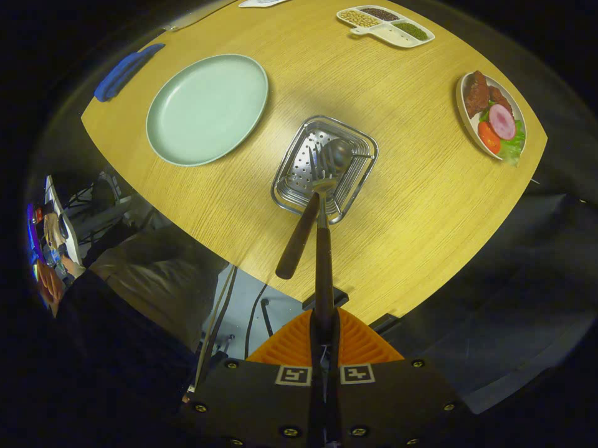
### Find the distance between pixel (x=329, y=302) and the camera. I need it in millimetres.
125

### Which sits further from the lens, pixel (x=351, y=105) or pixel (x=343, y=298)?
pixel (x=343, y=298)

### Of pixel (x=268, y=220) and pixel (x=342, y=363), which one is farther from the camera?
pixel (x=268, y=220)

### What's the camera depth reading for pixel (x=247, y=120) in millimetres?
247

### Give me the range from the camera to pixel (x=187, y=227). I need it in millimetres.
330

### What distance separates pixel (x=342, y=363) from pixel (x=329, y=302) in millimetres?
56

